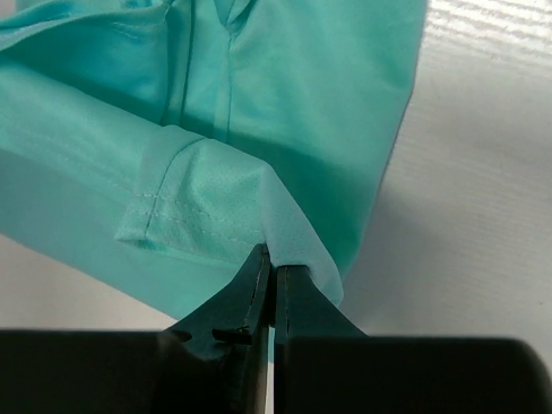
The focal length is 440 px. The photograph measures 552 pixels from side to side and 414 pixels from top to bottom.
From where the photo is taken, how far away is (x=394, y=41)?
7.81 inches

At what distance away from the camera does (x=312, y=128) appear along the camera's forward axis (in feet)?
0.727

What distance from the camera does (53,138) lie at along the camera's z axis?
0.185 metres

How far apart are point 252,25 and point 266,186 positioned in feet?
0.350

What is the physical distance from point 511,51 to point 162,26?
16.6cm

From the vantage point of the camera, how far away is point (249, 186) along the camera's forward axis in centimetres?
15.7

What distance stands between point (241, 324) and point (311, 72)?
6.29 inches

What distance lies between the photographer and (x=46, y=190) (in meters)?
0.209

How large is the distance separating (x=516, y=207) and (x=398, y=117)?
2.72 inches

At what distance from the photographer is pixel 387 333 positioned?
24.6 centimetres

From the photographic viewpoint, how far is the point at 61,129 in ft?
0.598

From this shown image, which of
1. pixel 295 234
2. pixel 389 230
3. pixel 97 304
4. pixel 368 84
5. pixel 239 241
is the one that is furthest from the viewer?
pixel 97 304

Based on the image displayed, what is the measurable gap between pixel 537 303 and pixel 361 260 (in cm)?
8.9

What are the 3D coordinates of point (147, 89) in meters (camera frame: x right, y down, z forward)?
(-0.068, -0.062, 0.238)

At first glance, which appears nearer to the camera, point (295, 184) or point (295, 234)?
point (295, 234)

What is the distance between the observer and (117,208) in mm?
190

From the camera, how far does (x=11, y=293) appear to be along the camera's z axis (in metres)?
0.372

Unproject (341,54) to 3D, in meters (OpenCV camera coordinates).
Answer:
(0.031, -0.072, 0.208)

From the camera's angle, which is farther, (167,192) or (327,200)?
(327,200)

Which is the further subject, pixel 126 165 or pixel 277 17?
pixel 277 17

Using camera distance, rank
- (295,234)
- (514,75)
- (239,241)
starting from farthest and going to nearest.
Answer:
(514,75) → (239,241) → (295,234)

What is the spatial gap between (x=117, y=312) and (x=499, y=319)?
0.838 ft

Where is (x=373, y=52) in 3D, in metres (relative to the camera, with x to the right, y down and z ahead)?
(0.045, -0.071, 0.203)
